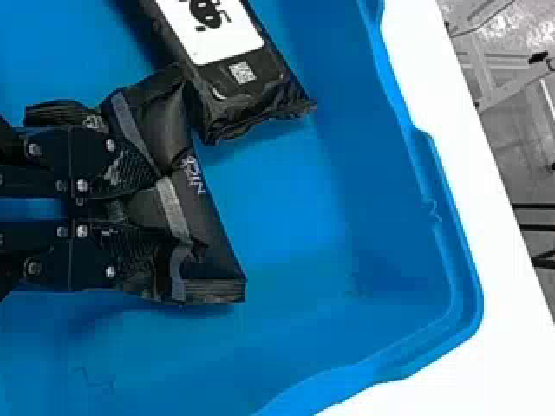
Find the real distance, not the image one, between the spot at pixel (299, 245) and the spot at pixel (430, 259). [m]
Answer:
Approx. 0.084 meters.
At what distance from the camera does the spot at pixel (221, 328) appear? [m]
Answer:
Approx. 0.220 meters.
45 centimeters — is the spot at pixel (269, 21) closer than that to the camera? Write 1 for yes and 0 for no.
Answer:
1
